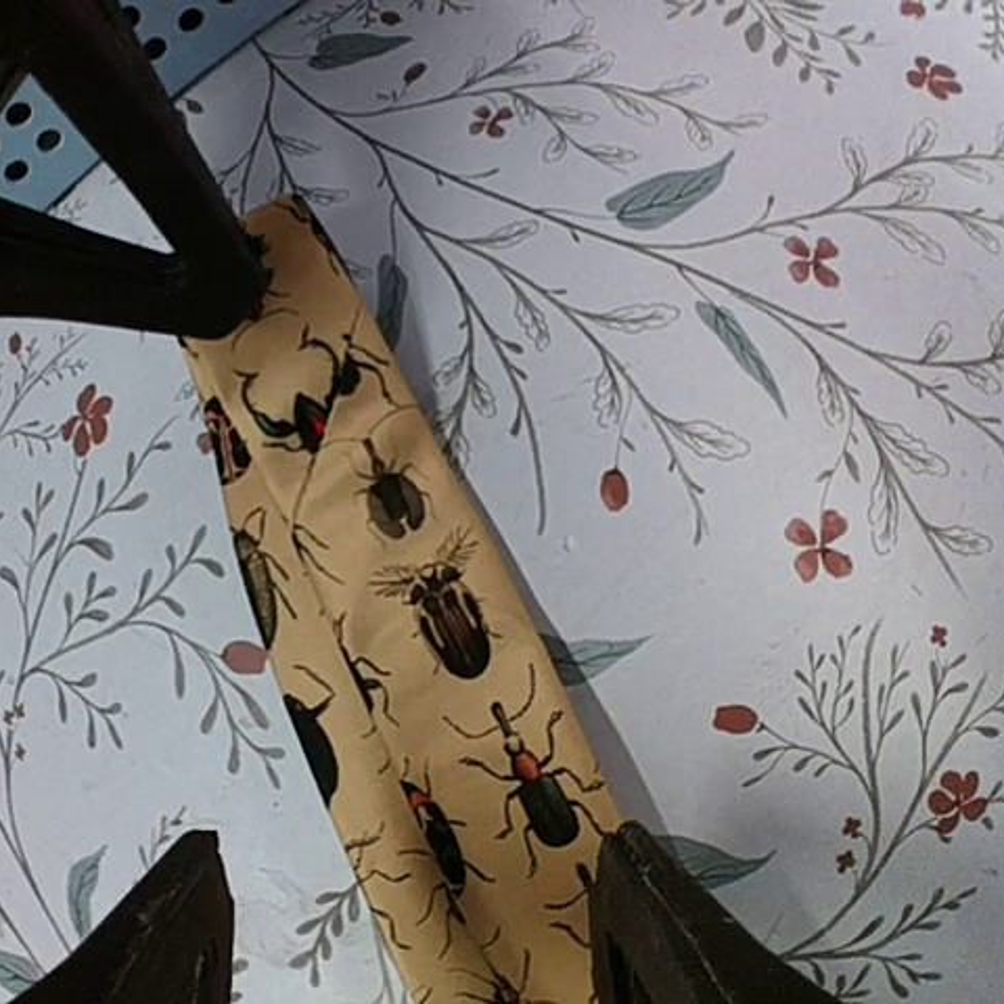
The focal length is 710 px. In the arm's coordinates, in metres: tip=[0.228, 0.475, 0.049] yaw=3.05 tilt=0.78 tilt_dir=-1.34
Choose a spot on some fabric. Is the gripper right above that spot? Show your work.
Fabric: at (448, 754)
Where the gripper would land: (462, 827)
Gap right in the image ≈ -0.001 m
Gap up in the image ≈ 0.014 m
Image right, in the arm's axes = (cos(yaw), sin(yaw)) = (cos(3.05), sin(3.05)) = (-0.996, 0.091)
Image up, in the arm's axes = (-sin(yaw), cos(yaw)) = (-0.091, -0.996)
Move = gap right · image right + gap up · image up = -0.001 · (-0.996, 0.091) + 0.014 · (-0.091, -0.996) = (0.000, -0.014) m
Target = tip + move = (0.228, 0.475) + (0.000, -0.014) = (0.228, 0.461) m
Length of the move = √(0.000² + (-0.014)²) = 0.014 m
Lined up (within 0.02 m)? 0.014 < 0.02, so yes
